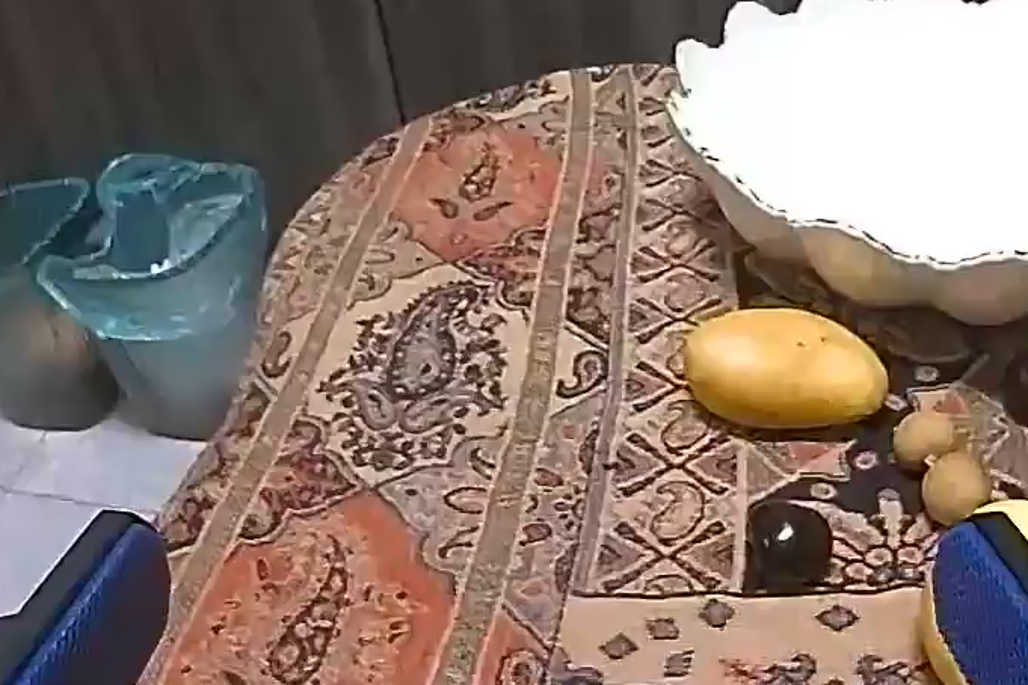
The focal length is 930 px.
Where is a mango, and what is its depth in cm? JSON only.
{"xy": [784, 370], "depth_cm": 32.7}
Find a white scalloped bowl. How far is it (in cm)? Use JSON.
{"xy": [994, 159], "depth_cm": 46.4}
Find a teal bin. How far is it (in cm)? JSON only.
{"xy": [163, 287], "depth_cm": 96.8}
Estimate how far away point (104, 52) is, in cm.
104.1
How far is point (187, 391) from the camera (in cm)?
102.9
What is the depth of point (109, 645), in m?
0.089
